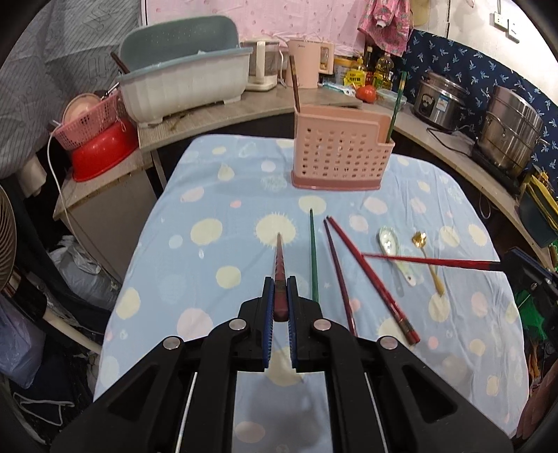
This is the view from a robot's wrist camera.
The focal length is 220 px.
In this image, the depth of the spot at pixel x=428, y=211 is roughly 372 mm.
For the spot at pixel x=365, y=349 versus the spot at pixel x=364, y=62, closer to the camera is the spot at pixel x=365, y=349.
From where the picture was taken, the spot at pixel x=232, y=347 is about 69 mm away.
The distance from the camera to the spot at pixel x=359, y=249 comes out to 312 mm.
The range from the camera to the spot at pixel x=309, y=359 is 65 mm.
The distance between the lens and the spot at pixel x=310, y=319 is 85 mm.
